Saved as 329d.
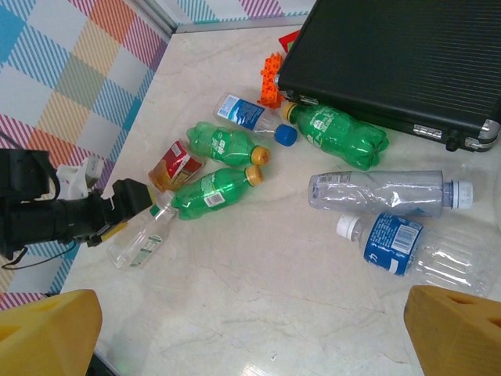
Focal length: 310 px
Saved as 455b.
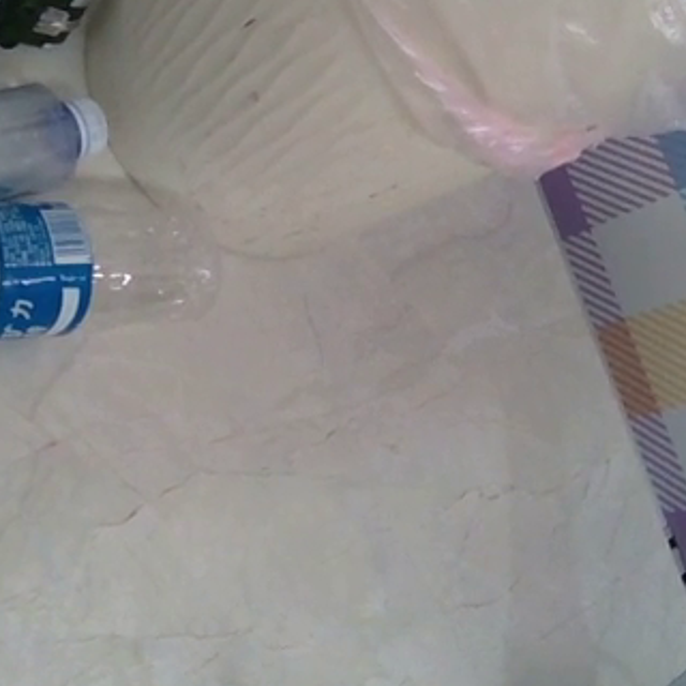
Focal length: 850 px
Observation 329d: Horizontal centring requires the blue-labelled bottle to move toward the left.
